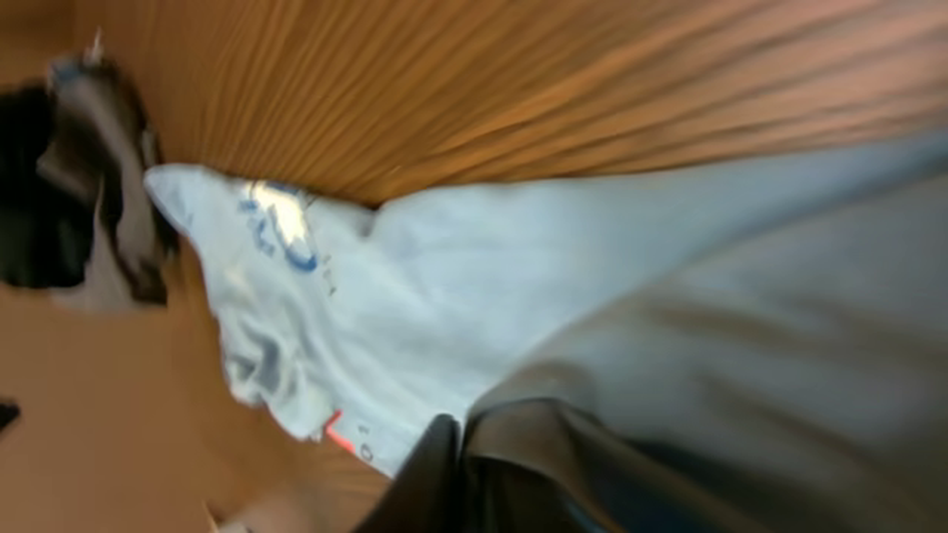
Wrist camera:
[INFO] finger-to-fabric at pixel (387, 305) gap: 15.9 cm.
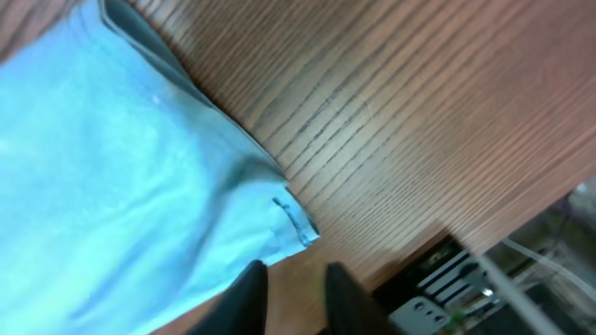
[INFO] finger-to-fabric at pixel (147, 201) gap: 12.9 cm.
